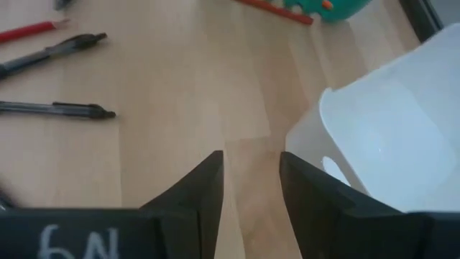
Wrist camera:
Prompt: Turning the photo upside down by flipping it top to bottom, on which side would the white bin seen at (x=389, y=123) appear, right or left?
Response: Right

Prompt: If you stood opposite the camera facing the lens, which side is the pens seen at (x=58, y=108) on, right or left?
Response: Right

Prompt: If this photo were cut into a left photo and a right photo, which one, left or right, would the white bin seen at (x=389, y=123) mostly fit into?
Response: Right

